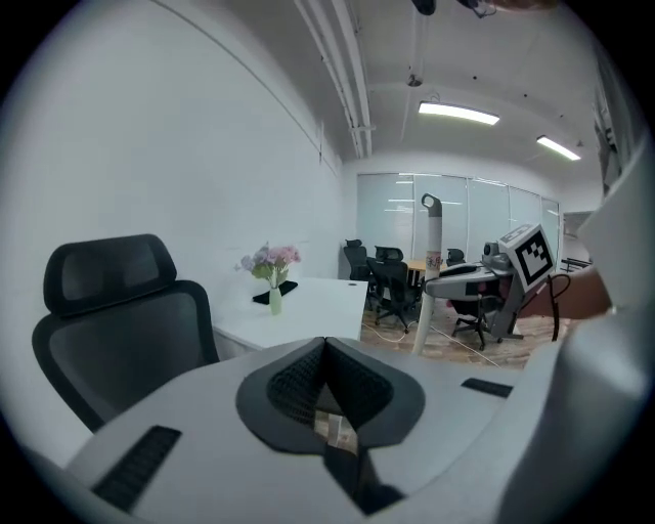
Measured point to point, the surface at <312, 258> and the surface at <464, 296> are 1.5 m apart.
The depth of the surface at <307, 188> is 1.4 m.
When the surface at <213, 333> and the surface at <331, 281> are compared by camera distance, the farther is the surface at <331, 281>.
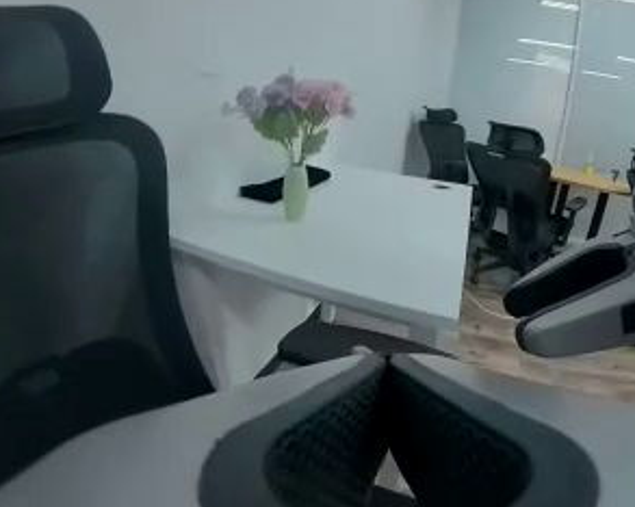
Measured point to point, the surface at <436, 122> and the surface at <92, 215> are 2.8 m apart.
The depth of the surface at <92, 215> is 0.4 m.
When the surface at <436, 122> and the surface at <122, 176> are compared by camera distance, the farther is the surface at <436, 122>.
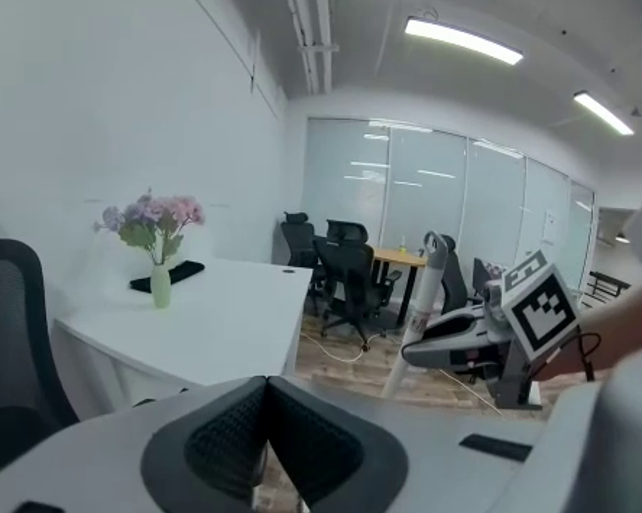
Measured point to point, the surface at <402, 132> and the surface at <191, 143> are 2.7 m apart.
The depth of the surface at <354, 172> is 2.8 m.
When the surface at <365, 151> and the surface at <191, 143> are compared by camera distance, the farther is the surface at <365, 151>.
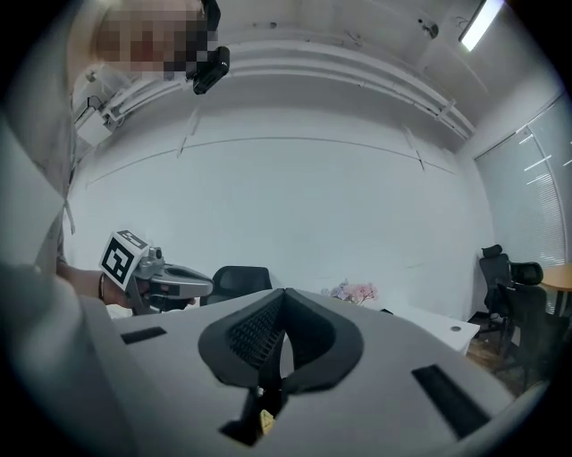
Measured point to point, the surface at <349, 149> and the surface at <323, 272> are 1.0 m apart.
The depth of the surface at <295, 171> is 0.9 m.
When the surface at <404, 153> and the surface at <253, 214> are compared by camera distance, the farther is the surface at <404, 153>.
